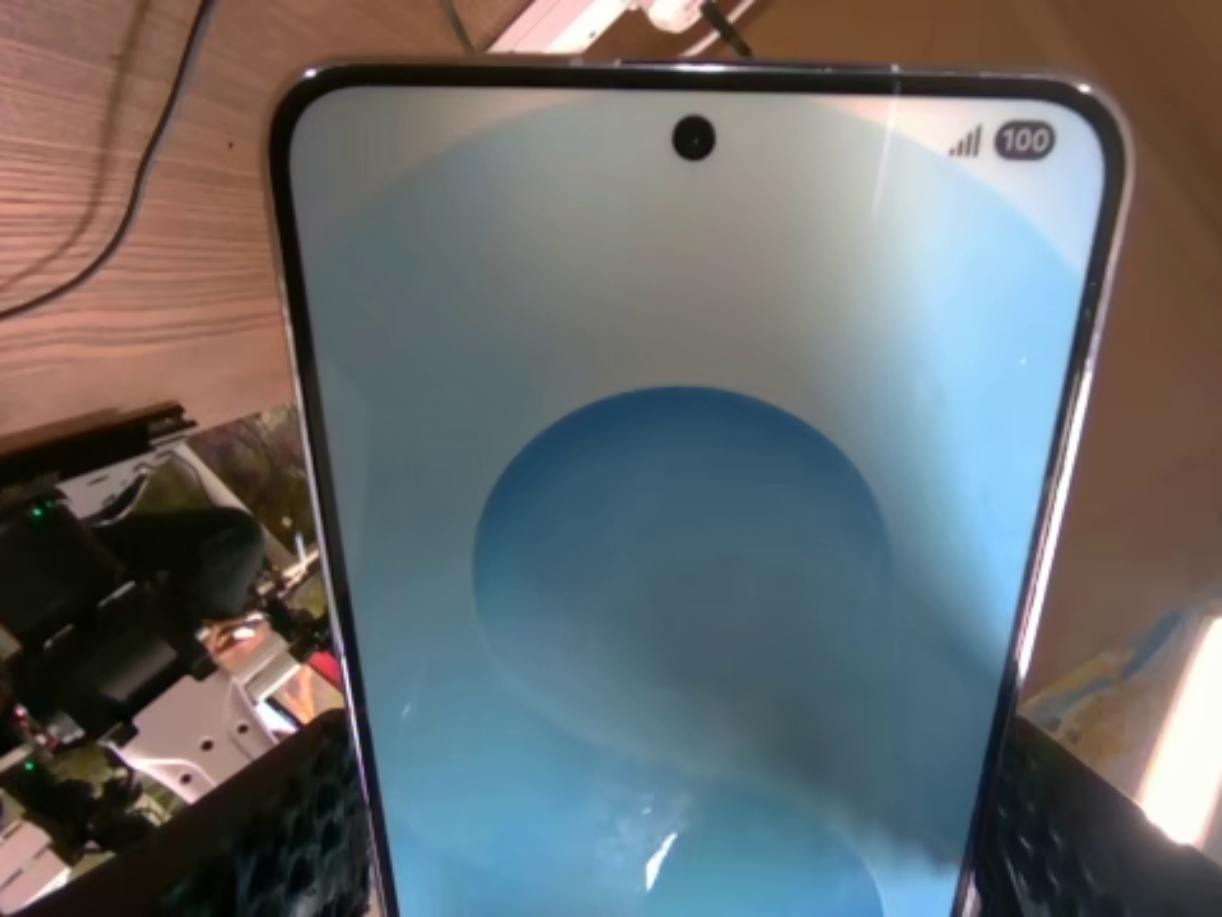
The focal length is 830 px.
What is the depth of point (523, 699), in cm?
8.9
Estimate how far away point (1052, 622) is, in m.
0.93
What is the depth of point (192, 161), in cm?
35.3
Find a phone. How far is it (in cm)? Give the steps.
Pixel: (693, 294)
Endpoints: (316, 490), (1062, 490)
Span in the image = 1062 - 316 = 746 px
Real span ≈ 7.2 cm
Depth = focal length · real span / span in the image = 830 · 7.2 / 746 = 8.0 cm
